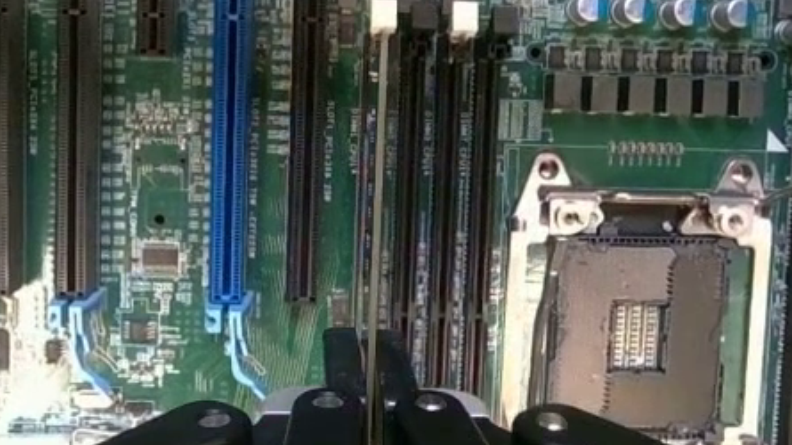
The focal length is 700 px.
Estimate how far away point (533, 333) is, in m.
0.197
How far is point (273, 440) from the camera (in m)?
0.104
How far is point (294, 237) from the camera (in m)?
0.190
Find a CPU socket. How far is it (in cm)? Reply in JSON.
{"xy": [643, 324], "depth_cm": 19.8}
